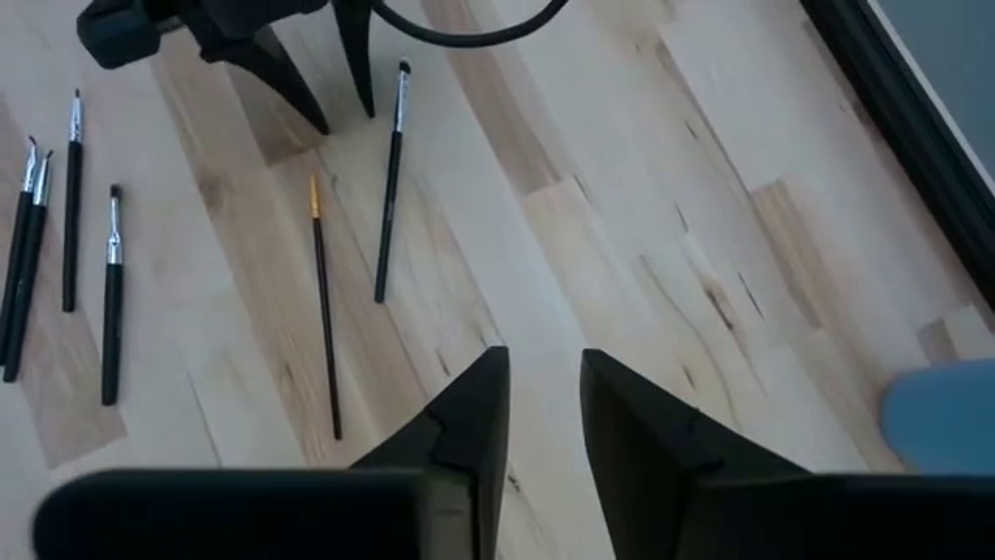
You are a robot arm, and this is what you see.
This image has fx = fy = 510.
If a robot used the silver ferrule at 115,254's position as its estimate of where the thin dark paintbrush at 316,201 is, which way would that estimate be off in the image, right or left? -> Left
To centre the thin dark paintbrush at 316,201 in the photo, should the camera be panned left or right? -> Left
